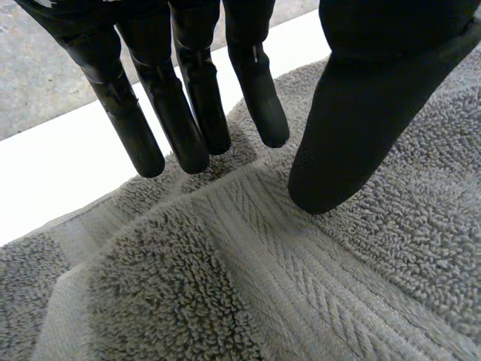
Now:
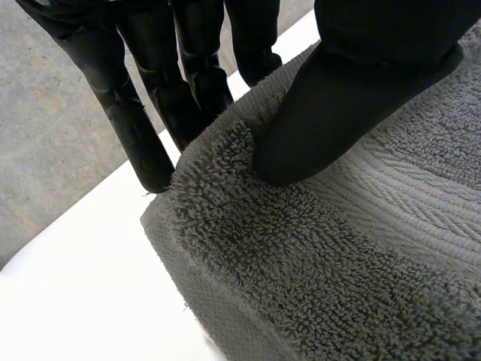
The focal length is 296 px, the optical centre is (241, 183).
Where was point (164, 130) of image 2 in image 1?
[44, 124]
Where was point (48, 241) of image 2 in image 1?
out of view
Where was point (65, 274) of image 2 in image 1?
out of view
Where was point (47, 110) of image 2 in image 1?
out of view
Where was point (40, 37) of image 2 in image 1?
out of view
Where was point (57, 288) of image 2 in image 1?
out of view
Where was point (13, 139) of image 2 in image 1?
out of view
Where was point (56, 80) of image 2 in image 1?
out of view
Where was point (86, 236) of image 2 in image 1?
out of view
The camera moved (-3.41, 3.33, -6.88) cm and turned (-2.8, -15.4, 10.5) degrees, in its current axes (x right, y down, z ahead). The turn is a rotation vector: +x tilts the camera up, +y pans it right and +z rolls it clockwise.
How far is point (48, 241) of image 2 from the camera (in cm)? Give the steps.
Match in image 1: out of view, so can't triangulate
Estimated depth ≈ 45.4 cm
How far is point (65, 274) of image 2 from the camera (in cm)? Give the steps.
Match in image 1: out of view, so can't triangulate
Estimated depth ≈ 34.1 cm
